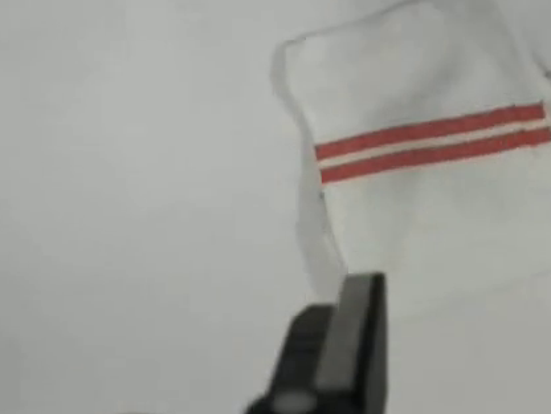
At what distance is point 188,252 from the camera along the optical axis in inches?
25.49

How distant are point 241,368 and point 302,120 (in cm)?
20.2

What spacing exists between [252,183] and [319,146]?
54 mm

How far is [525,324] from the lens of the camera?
632 millimetres

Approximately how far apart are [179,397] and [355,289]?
0.59 m

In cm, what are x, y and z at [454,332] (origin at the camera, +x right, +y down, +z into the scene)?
(12.0, 8.4, 64.3)

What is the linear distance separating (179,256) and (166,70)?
13.1cm

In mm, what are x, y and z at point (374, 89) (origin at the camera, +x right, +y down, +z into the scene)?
(57, -68, 563)

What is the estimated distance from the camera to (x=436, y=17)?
1.758 ft

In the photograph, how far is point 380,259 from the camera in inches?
23.98

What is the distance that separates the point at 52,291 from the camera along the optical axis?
2.221 feet

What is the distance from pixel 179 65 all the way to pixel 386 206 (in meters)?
0.14

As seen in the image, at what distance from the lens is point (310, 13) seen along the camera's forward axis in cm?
54.8

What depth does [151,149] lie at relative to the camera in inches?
23.96

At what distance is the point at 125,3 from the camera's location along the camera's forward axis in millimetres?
560

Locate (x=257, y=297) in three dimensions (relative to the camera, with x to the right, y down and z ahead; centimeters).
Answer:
(-1.0, 6.0, 66.1)

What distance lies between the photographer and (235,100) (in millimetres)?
583

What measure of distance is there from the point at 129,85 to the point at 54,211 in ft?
0.34
